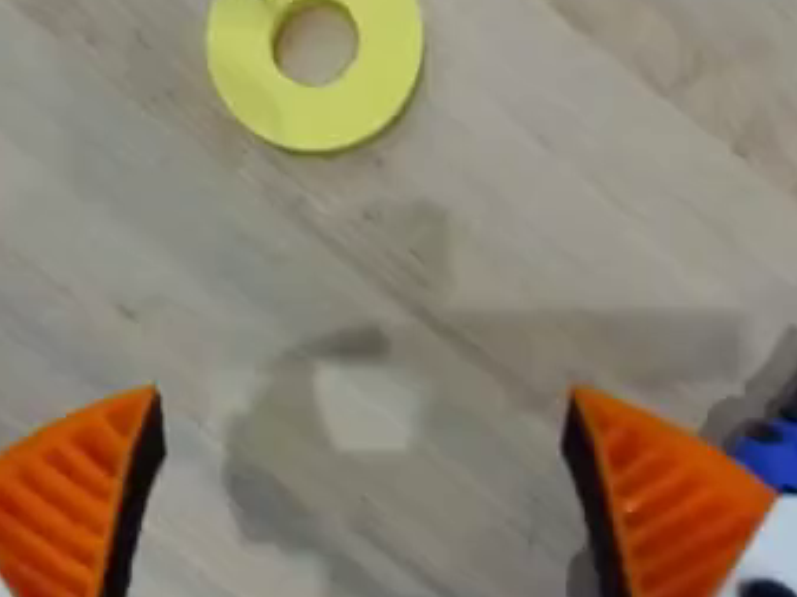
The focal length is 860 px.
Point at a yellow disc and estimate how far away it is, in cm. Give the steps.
Location: (307, 119)
Endpoints: (208, 48), (420, 48)
Size in the image = 420 − 208 = 212 px
Real size ≈ 8.7 cm
Distance from the camera = focal length × real size ÷ size in the image = 860 × 8.7 ÷ 212 = 35.3 cm
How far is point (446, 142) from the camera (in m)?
0.368
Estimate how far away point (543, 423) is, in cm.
37.6
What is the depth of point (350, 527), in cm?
38.2
